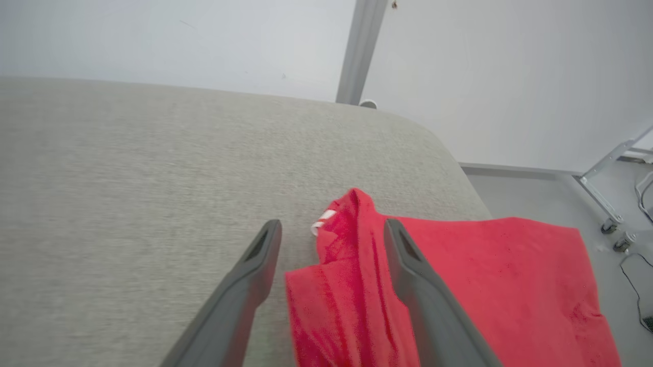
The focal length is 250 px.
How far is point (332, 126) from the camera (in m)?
0.29
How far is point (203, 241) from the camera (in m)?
0.16
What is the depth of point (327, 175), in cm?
23.0
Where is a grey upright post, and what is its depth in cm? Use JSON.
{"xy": [359, 51], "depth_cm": 44.5}
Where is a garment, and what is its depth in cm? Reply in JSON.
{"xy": [484, 285], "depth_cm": 16.2}
